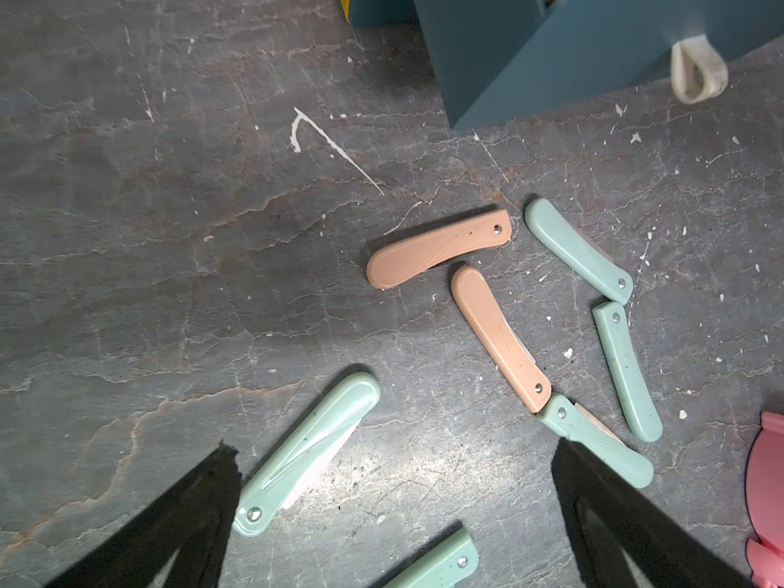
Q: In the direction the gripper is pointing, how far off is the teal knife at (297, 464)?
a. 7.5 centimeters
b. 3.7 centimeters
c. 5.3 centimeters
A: c
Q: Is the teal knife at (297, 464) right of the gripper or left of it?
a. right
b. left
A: b
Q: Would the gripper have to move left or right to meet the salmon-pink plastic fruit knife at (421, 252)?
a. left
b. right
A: b
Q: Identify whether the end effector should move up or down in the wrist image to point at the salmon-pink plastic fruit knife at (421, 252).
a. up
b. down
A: a
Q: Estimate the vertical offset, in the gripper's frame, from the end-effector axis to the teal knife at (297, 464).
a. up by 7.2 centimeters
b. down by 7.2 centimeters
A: b
